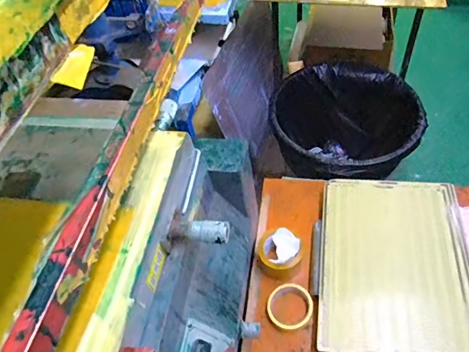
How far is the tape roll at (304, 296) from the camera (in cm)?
83.1
